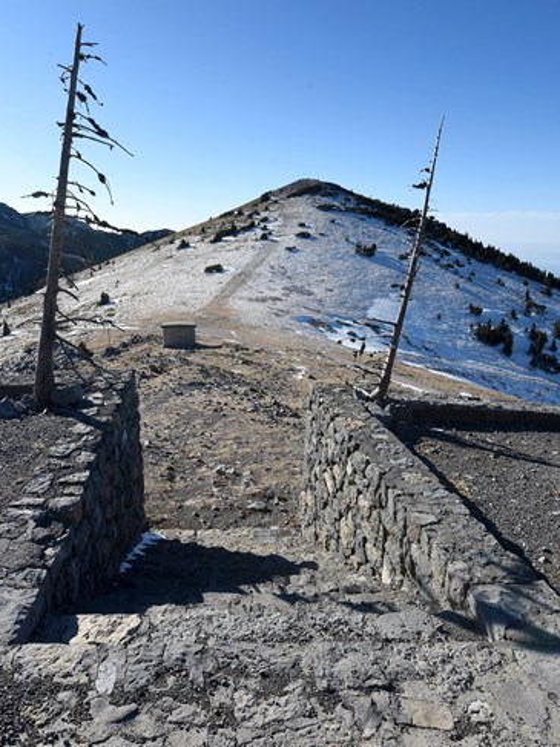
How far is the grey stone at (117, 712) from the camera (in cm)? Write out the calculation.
Opposite edges: (90, 705), (137, 713)
True span ~ 26.1 cm
Apparent span = sqrt((137 - 90)**2 + (713 - 705)**2) = 48 px
Focal length ~ 560 px
Distance = focal length * true span / apparent span = 560 * 26.1 / 48 = 304.5 cm
